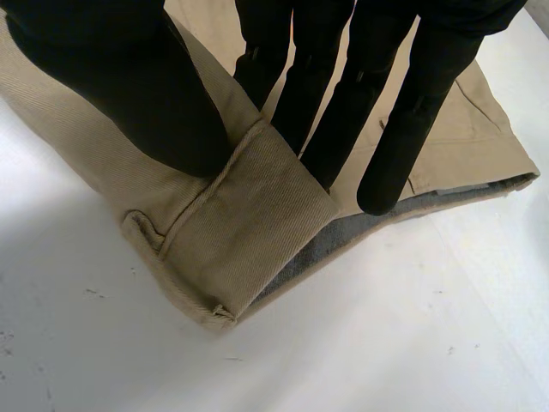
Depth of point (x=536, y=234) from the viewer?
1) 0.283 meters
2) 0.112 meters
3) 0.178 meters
1
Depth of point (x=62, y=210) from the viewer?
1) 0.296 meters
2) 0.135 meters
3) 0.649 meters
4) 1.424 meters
2
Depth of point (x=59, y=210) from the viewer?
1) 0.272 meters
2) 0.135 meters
2
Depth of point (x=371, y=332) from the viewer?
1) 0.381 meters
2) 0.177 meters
2
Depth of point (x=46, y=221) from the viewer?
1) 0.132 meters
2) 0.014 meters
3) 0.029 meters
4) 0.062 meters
1
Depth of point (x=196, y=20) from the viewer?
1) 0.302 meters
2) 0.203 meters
2
